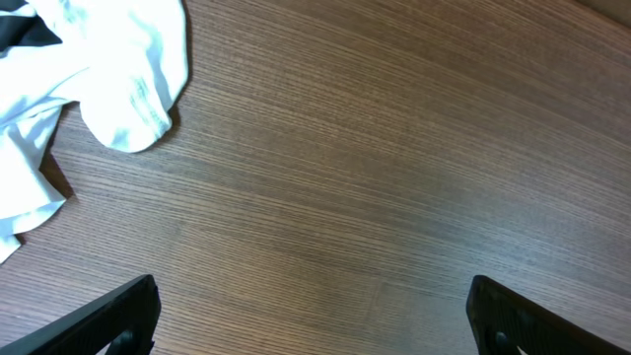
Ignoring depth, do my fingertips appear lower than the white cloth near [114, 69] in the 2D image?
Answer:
Yes
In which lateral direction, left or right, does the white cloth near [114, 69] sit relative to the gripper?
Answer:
Left
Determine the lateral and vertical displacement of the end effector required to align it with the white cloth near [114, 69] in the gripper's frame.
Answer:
Left 13.4 centimetres, up 4.4 centimetres
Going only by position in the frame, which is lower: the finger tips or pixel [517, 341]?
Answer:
Pixel [517, 341]
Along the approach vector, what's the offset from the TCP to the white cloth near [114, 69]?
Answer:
15.0 centimetres
